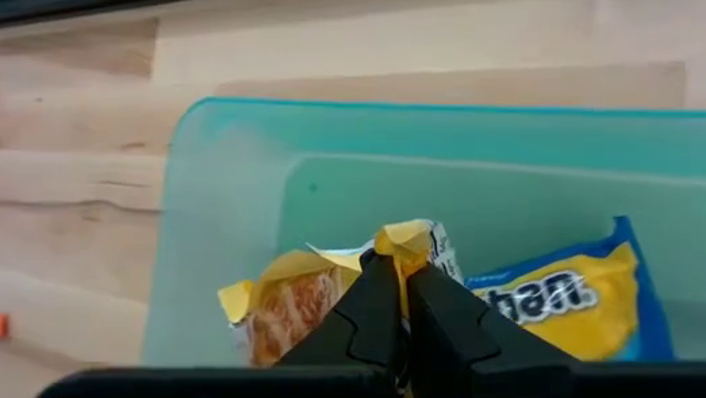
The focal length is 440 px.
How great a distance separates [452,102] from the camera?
19.3cm

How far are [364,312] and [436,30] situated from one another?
0.529 feet

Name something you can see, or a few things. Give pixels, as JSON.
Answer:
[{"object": "ramen pack", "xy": [333, 297]}]

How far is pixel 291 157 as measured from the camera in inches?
8.90

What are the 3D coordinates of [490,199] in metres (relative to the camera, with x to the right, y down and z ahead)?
(0.057, 0.000, 0.182)

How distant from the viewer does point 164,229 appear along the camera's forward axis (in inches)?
10.20

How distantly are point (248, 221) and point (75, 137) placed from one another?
0.522ft

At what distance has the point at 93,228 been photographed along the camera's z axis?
0.286 meters

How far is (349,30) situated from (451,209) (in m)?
0.103

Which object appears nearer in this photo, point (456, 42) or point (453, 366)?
point (453, 366)

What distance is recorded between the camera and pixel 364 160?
208mm

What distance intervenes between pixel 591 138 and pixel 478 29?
0.068 metres

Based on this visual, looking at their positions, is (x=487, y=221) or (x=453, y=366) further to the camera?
(x=487, y=221)

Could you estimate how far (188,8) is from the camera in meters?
0.268

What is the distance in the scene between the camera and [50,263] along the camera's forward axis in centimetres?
30.1

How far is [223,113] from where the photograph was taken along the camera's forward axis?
24.8 centimetres

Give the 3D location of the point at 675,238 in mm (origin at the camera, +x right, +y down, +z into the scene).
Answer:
(116, 14, 153)

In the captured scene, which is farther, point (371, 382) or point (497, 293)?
point (497, 293)
